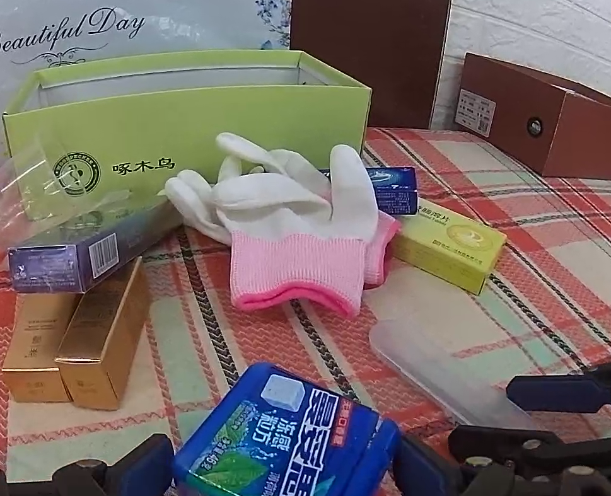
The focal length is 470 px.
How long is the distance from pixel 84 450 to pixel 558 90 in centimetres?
55.3

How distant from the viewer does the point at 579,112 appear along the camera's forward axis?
47.6 centimetres

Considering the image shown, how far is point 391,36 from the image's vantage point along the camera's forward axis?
0.525 meters

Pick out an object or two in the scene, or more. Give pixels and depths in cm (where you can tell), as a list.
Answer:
- clear case (441,367)
- blue mint box (283,468): 11.7 cm
- open green box (188,109): 31.9 cm

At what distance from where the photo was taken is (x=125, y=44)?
16.40 inches

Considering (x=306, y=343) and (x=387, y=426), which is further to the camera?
(x=306, y=343)

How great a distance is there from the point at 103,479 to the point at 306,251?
19.0 cm

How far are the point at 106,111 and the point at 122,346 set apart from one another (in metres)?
0.178

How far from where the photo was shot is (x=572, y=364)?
25.4 centimetres

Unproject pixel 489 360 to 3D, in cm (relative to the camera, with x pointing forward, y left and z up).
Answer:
(24.9, -10.7, -6.2)

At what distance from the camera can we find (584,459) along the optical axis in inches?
4.93

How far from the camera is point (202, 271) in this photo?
11.13 inches

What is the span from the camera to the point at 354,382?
22.3cm

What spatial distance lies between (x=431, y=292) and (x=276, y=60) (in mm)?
310

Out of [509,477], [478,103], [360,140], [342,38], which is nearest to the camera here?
[509,477]

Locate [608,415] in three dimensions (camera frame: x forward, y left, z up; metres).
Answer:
(0.219, -0.179, -0.088)

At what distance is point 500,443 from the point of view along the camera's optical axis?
0.160 meters

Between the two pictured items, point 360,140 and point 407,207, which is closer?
point 407,207
